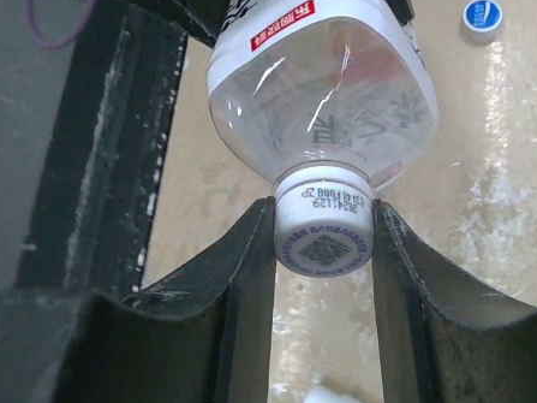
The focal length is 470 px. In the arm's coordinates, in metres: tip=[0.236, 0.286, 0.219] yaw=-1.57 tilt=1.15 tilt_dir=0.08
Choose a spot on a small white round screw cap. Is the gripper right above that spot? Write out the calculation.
Small white round screw cap: pixel (322, 225)
Where the gripper would land: (325, 212)
Gap right in the image ≈ 0.003 m
Gap up in the image ≈ -0.006 m
Image right, in the arm's axes = (cos(yaw), sin(yaw)) = (cos(-1.57), sin(-1.57)) = (0.001, -1.000)
Image up, in the arm's axes = (-sin(yaw), cos(yaw)) = (1.000, 0.001)
Move = gap right × image right + gap up × image up = 0.003 × (0.001, -1.000) + (-0.006) × (1.000, 0.001) = (-0.006, -0.003) m
New position = tip + move = (0.236, 0.286) + (-0.006, -0.003) = (0.230, 0.283) m
Distance to move = √((-0.006)² + (-0.003)²) = 0.007 m
Lined up (within 0.02 m)? 0.007 < 0.02, so yes
